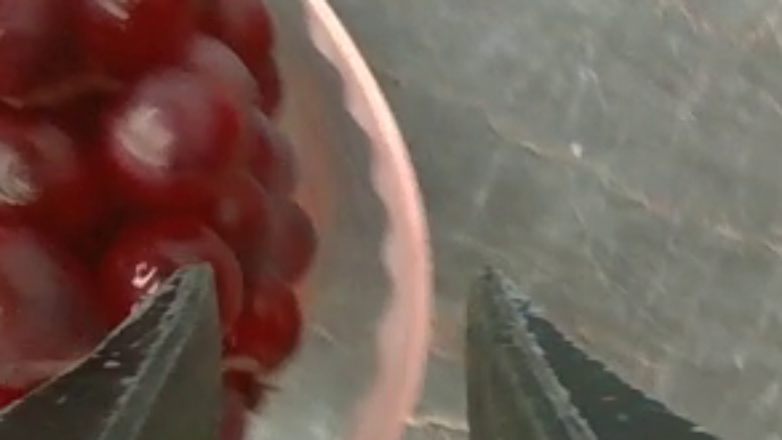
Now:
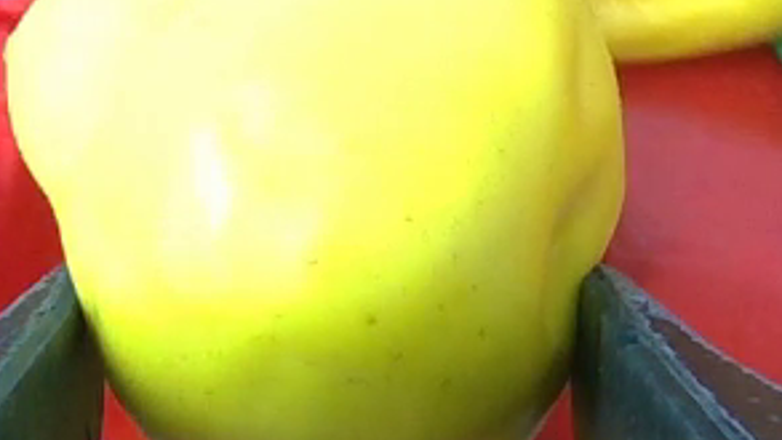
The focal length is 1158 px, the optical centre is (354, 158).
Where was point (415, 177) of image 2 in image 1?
out of view
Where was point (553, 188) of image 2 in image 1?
moved
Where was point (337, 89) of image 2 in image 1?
out of view
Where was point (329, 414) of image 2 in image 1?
out of view
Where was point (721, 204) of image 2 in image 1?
out of view
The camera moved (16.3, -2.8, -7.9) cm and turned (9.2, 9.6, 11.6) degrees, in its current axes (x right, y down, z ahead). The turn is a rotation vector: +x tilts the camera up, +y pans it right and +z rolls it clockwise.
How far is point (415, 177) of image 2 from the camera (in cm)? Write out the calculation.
In image 1: out of view, so can't triangulate
Depth: about 11.0 cm
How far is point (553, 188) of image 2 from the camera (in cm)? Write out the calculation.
In image 1: it moved, so can't triangulate
Depth: about 12.0 cm
